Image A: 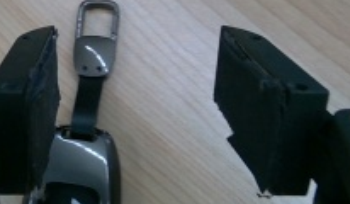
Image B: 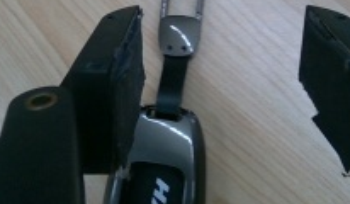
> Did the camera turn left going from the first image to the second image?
yes
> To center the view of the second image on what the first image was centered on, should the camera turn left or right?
right
